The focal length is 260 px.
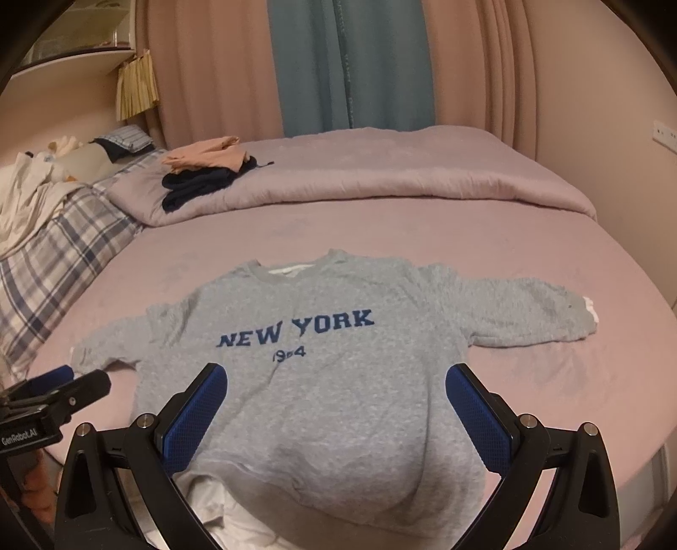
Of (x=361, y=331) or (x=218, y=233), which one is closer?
(x=361, y=331)

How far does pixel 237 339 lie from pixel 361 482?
0.782 feet

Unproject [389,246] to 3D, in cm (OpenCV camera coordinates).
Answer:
(9.2, -8.0, 46.8)

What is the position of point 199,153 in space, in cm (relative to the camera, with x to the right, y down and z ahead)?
(-42.9, -42.0, 63.8)

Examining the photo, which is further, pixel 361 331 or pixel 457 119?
pixel 457 119

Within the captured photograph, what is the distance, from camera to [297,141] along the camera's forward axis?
1.073m

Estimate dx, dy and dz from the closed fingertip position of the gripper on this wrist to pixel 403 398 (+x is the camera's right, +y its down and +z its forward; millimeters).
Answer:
(63, 73, 114)

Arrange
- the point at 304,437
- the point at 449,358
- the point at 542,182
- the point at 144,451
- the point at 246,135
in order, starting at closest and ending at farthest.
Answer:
1. the point at 144,451
2. the point at 304,437
3. the point at 449,358
4. the point at 542,182
5. the point at 246,135

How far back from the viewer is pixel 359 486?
0.178 meters

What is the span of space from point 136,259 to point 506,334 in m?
0.869

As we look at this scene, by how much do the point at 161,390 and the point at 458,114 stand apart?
5.197ft

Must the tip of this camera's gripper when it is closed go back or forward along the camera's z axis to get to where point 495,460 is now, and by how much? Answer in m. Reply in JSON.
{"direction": "back", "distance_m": 0.069}

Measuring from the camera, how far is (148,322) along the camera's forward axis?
377 mm

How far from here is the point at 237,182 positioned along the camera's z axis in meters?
0.695

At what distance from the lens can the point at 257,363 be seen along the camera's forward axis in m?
0.294

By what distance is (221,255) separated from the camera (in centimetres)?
51.6

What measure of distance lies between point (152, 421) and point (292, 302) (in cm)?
31.1

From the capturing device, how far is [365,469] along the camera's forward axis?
19.1 centimetres

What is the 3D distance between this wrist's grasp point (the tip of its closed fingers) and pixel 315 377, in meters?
0.159

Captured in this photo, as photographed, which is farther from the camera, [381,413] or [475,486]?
[381,413]

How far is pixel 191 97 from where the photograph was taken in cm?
102.1

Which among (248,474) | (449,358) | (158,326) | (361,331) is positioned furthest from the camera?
(158,326)

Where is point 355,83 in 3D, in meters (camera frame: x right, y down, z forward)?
(0.082, -1.050, 1.020)

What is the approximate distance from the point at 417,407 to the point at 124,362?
43.5cm

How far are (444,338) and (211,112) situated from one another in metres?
1.619

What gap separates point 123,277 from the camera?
0.516 meters

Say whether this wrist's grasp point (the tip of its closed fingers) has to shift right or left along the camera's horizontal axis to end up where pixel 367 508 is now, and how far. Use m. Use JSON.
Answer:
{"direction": "right", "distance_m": 0.022}
